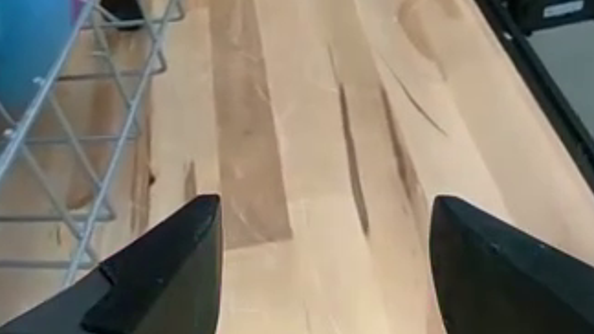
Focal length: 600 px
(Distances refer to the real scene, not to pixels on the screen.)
Please estimate how far the spot at (459, 89) lies from the spot at (477, 83). Tell me briefly.
1.4 centimeters
Which one is more in the foreground, the spot at (154, 279) or the spot at (459, 89)? Tell me briefly.
The spot at (154, 279), by the look of it.
Please tell me the depth of the spot at (424, 219) as seen from the camera. Tell me briefly.
The spot at (424, 219) sits about 37.5 centimeters away.
Depth reading at the spot at (164, 103)? Tell me briefly.
Depth: 47.6 centimeters.
Looking at this photo, is the spot at (572, 285) or the spot at (477, 83) farther from where the picture was taken? Tell me briefly.
The spot at (477, 83) is farther.
distance from camera to the spot at (332, 300)? Tell me briefly.
The spot at (332, 300) sits about 35.0 centimeters away.
what's the real distance the spot at (332, 300) to the spot at (164, 103)
Tell me briefly.
My estimate is 22.1 centimeters.
